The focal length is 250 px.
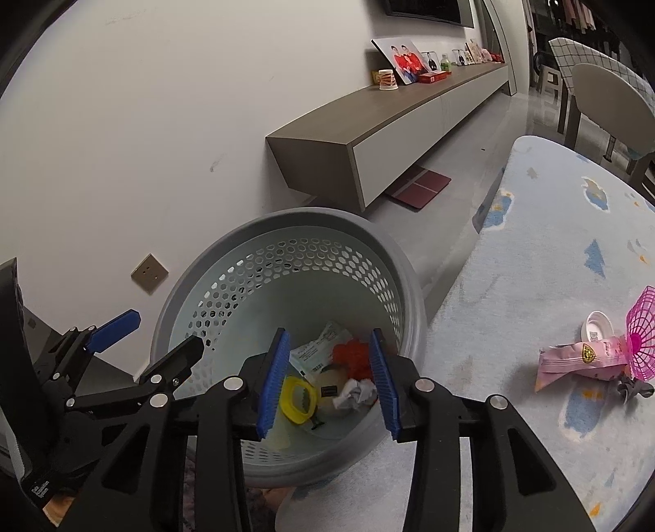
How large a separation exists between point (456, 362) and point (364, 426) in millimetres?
80

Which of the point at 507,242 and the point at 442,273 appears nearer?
the point at 507,242

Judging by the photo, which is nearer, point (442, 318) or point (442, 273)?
point (442, 318)

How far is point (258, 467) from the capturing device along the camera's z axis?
0.126m

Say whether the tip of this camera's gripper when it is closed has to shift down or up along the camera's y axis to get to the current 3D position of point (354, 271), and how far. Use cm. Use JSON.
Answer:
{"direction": "up", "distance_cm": 4.5}

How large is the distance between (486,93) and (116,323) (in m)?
1.944

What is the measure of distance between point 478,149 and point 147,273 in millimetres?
1522

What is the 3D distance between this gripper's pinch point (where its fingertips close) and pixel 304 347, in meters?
0.288

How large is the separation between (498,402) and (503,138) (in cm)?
168.8

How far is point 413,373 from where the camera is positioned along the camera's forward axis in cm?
8.5

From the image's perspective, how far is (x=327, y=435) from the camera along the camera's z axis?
338 millimetres

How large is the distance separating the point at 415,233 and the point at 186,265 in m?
0.734

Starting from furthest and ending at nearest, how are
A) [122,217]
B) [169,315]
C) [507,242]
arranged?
1. [122,217]
2. [169,315]
3. [507,242]

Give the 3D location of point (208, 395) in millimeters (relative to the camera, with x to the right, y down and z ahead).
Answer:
(-39, 38, 69)

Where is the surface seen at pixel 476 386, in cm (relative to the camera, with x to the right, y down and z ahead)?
(10.1, 7.4, 14.0)

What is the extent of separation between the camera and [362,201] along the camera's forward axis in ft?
2.037

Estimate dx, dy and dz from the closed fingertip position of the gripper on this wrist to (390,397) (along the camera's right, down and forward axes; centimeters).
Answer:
(1.9, 0.2, -5.4)

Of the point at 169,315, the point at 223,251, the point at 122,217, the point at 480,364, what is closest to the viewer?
the point at 480,364

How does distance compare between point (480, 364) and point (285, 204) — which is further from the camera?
point (285, 204)

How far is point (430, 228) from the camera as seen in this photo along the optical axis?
79.6 centimetres

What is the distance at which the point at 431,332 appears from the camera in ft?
0.567

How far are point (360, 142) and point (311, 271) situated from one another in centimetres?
36.6

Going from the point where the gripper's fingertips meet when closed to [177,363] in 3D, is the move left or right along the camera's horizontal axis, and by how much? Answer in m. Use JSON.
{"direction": "left", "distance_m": 0.089}

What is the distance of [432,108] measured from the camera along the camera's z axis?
2.165 feet

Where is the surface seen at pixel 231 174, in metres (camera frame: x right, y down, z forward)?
(-0.280, -0.300, 0.641)

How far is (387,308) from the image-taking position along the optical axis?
25.4cm

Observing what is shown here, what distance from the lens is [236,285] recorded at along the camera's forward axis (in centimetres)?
31.1
